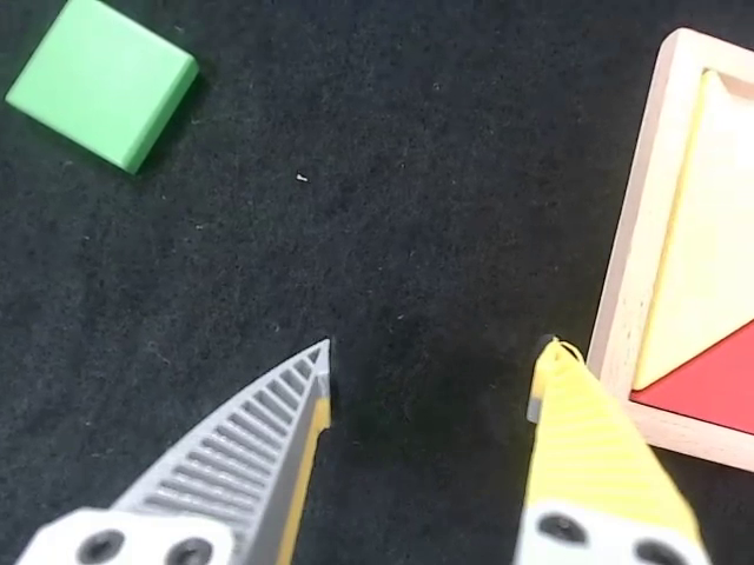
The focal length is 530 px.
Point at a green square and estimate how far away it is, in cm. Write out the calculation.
Position in the image: (105, 80)
Opposite edges: (70, 138), (138, 24)
Span in pixels = √((138 - 70)² + (138 - 24)²) = 133 px
Physical span ≈ 3.6 cm
Distance from the camera = focal length · physical span / span in pixels = 530 · 3.6 / 133 = 14.3 cm
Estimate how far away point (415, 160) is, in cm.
15.6
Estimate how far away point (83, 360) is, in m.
0.144
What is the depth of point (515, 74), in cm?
16.1
